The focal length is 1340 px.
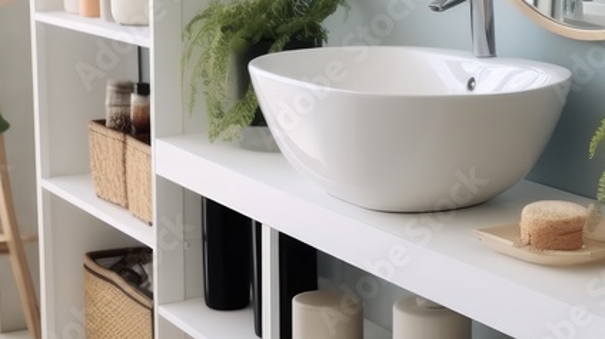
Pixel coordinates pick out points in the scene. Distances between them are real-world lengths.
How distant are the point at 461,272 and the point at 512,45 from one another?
0.61 metres

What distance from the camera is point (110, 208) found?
3.21 metres

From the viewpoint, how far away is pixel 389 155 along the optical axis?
1.96 meters

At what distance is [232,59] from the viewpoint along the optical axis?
266 cm

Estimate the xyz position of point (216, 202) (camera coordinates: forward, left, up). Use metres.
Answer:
(2.76, 0.18, -0.07)

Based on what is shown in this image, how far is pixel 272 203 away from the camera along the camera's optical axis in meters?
2.33

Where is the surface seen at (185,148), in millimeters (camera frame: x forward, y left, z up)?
(2710, 238, 43)

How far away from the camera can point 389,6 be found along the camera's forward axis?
2.63 meters

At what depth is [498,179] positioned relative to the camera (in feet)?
6.66

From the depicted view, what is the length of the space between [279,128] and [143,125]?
111cm

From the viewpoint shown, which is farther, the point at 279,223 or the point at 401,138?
the point at 279,223

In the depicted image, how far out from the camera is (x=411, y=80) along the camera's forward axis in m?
2.40

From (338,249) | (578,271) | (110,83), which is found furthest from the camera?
(110,83)

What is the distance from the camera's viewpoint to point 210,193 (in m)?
2.58

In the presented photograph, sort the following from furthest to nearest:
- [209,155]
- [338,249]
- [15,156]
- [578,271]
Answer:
[15,156]
[209,155]
[338,249]
[578,271]

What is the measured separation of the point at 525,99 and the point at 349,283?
1.07 metres

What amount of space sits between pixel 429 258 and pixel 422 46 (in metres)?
0.73

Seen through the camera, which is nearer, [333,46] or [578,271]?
[578,271]

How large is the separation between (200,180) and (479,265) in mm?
904

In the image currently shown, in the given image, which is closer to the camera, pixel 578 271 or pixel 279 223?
pixel 578 271

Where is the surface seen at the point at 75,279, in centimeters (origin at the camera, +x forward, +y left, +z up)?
(361, 62, -30)

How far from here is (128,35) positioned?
296 centimetres

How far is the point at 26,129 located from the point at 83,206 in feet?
3.04
